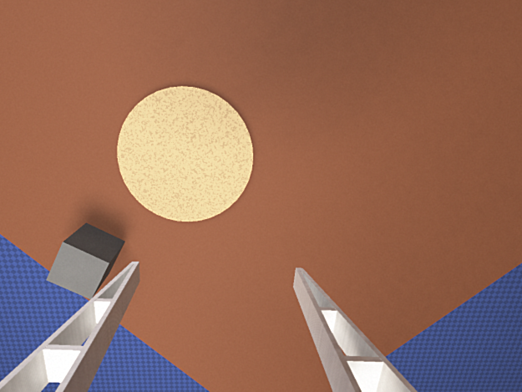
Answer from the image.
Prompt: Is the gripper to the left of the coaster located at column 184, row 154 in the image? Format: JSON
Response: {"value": false}

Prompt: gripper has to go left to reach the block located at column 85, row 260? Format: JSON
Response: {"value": true}

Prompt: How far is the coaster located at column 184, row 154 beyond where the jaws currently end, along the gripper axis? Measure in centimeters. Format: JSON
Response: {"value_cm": 10.9}

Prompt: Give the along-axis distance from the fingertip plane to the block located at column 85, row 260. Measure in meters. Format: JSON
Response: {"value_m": 0.076}

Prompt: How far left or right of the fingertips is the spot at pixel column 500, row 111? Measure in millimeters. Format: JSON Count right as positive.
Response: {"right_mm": 212}

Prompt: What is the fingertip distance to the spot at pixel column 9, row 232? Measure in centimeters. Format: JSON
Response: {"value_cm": 21.2}

